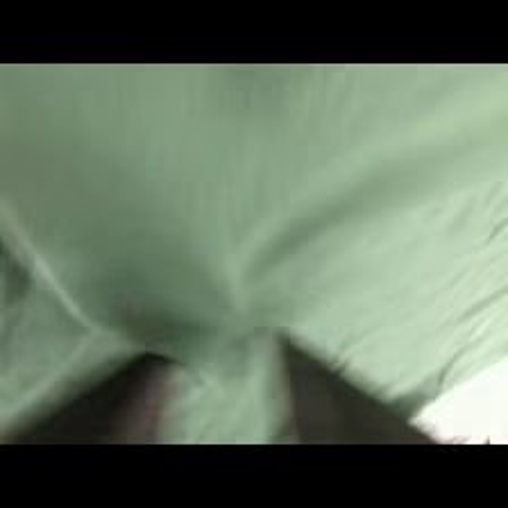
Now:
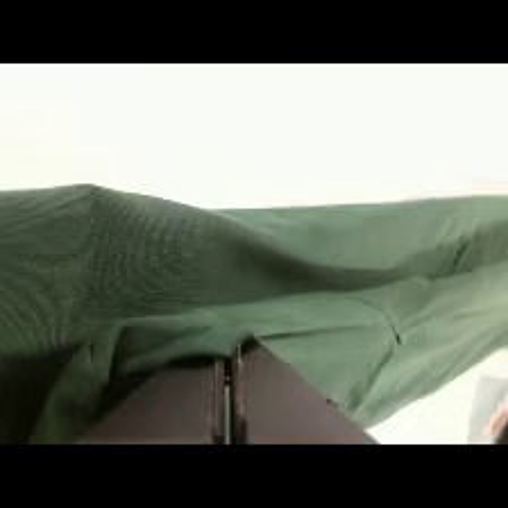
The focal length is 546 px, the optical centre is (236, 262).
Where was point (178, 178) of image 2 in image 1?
out of view
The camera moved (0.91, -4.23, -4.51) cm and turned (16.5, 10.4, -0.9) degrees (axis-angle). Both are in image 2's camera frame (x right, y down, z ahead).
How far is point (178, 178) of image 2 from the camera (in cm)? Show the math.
In image 1: out of view, so can't triangulate
Depth by eye ≈ 19.7 cm
